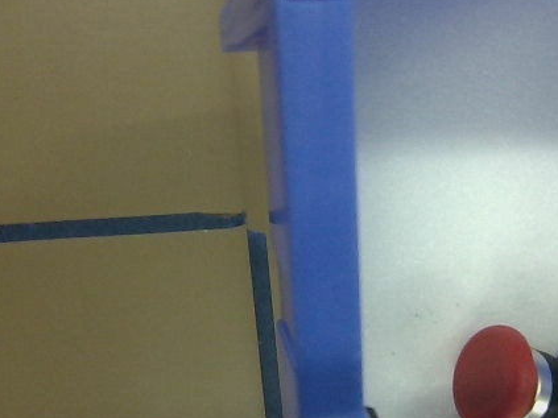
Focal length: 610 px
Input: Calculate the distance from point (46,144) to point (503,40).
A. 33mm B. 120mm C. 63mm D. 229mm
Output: D
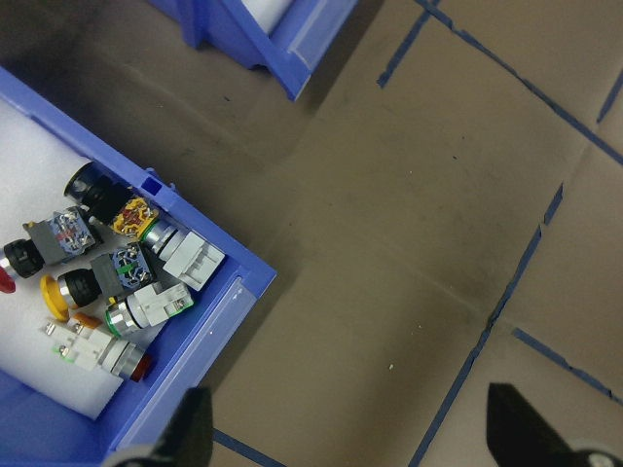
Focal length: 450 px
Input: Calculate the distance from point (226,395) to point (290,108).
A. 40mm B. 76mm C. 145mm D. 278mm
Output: D
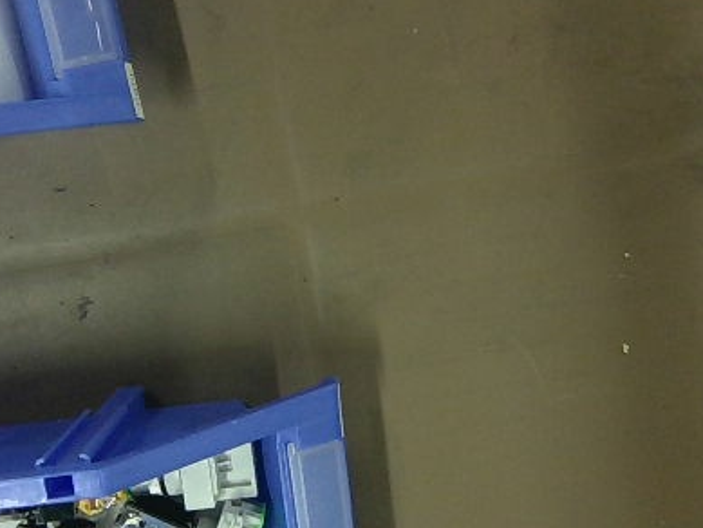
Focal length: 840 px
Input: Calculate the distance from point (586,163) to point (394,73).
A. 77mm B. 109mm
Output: B
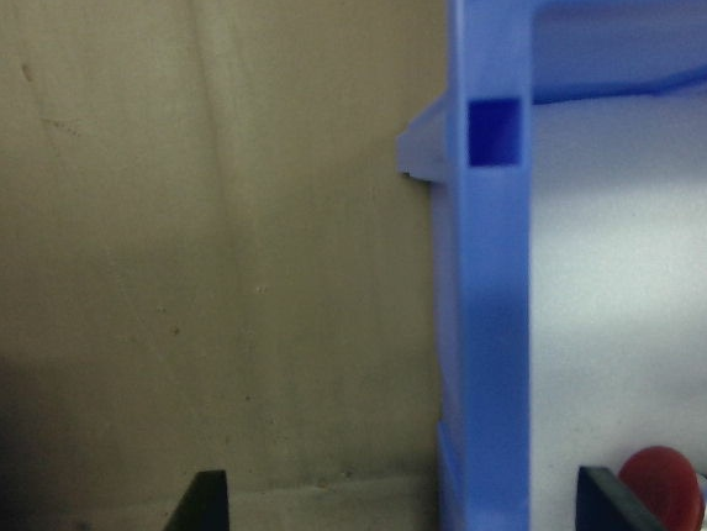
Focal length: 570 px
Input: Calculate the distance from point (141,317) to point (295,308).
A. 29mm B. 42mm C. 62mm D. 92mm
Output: C
